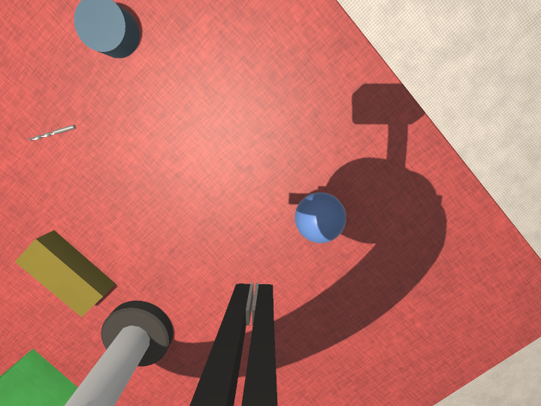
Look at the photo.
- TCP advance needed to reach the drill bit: 24 cm.
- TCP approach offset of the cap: 22 cm.
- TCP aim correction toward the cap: Left 16 cm, then up 15 cm.
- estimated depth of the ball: 32 cm.
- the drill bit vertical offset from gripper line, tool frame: Up 5 cm.
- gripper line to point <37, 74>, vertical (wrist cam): Up 11 cm.
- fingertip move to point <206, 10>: Left 7 cm, then up 17 cm, then forward 25 cm.
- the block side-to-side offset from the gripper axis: Left 25 cm.
